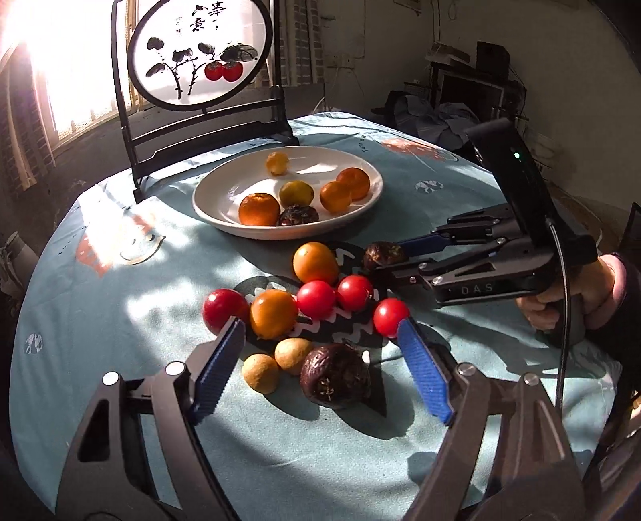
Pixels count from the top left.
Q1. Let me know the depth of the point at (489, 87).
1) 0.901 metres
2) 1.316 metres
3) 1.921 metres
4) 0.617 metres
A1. 1) 0.901 metres

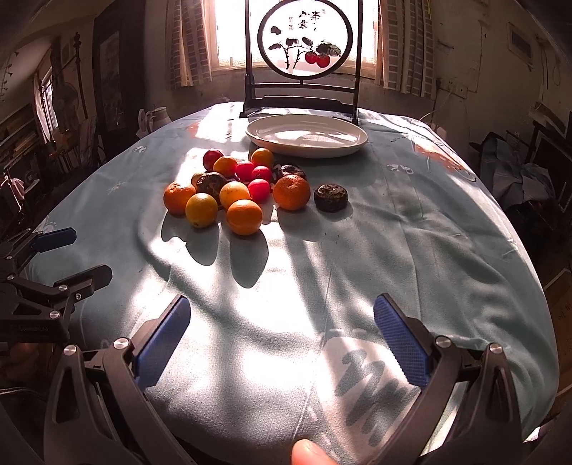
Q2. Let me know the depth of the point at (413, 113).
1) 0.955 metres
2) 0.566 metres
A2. 1) 0.955 metres

